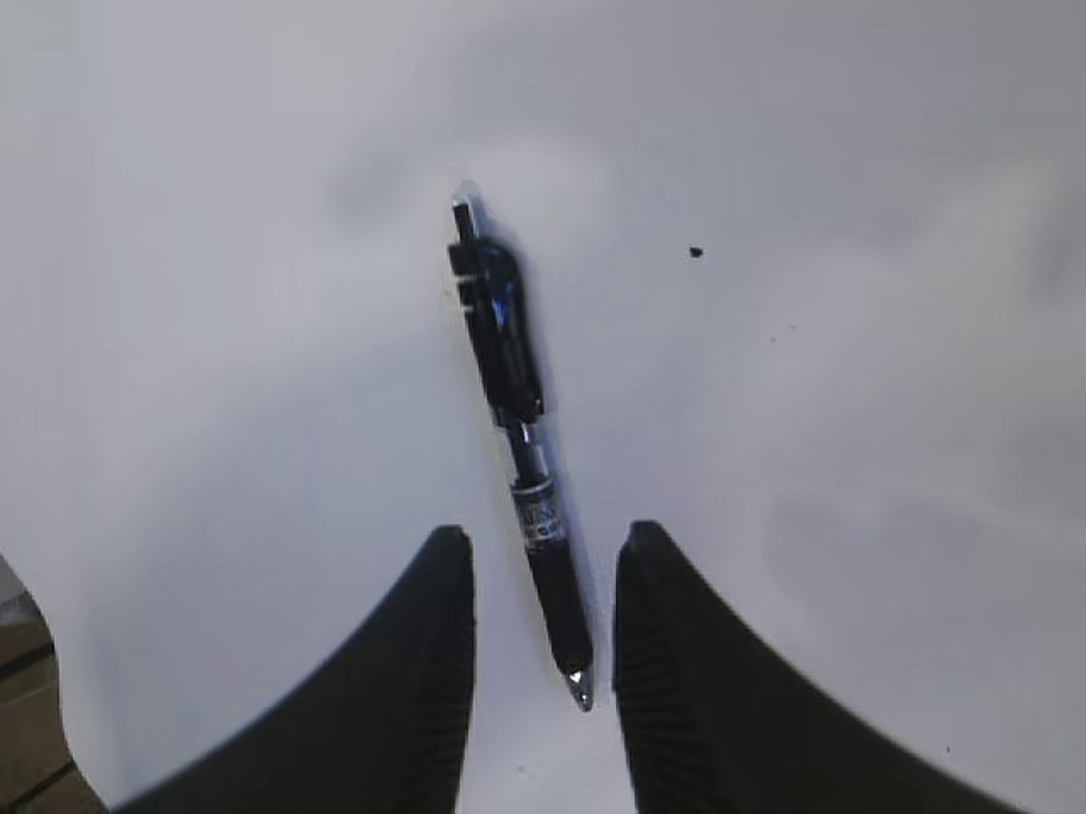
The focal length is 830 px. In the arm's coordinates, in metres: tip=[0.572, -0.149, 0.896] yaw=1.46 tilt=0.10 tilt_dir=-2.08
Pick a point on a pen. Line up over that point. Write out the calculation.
Pen: at (484, 267)
Where the gripper would land: (565, 326)
Offset right in the picture ≈ -0.020 m
Offset up in the picture ≈ 0.017 m
Picture right, in the arm's axes = (cos(yaw), sin(yaw)) = (cos(1.46), sin(1.46)) = (0.111, 0.994)
Picture up, in the arm's axes = (-sin(yaw), cos(yaw)) = (-0.994, 0.111)
Move = offset right * picture right + offset up * picture up = -0.020 * (0.111, 0.994) + 0.017 * (-0.994, 0.111) = (-0.019, -0.018) m
New position = tip + move = (0.572, -0.149) + (-0.019, -0.018) = (0.553, -0.167) m
Distance to move = sqrt((-0.019)^2 + (-0.018)^2) = 0.026 m
Lined up already (within 0.02 m)? 0.026 >= 0.02, so no
